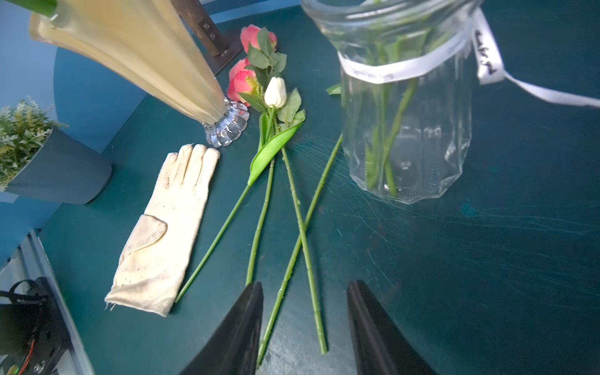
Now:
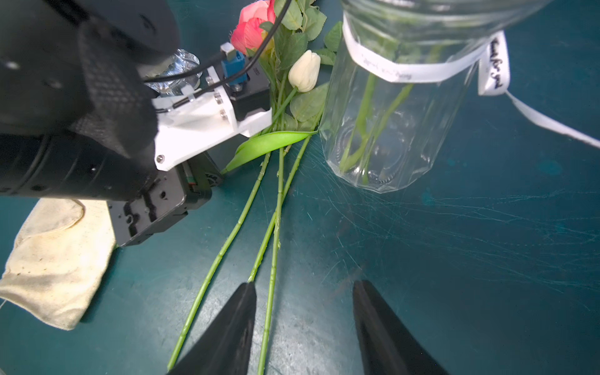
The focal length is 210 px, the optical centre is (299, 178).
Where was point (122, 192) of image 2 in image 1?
moved
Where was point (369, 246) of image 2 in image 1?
[403, 262]
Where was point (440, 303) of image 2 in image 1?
[500, 333]
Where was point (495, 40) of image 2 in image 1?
[478, 32]
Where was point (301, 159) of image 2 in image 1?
[326, 177]
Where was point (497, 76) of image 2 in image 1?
[487, 63]
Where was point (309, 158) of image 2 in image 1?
[337, 177]
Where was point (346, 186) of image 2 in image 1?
[375, 201]
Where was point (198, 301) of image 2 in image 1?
hidden
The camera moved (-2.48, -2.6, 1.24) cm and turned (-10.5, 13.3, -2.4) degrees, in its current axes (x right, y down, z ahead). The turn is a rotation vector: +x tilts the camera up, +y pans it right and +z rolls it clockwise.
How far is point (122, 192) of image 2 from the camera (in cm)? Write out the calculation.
In image 1: it moved, so can't triangulate
Depth ≈ 14.4 cm
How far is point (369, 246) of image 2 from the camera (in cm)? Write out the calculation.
In image 1: (403, 262)
Lens distortion: small
With the camera's turn undone = (403, 262) rotated by (10.5, -13.3, 2.4) degrees = (342, 218)
Shift in y = 218 − 246 = -28 px
Pixels from centre = 218 − 178 = 40 px
Depth = (focal length × move down − pixels from centre × move ahead) / shift = (210 × (-2.6) − 40 × 1.24) / (-28) = (-546 − 49.6) / (-28) = -595.6 / (-28) = 21.3 cm
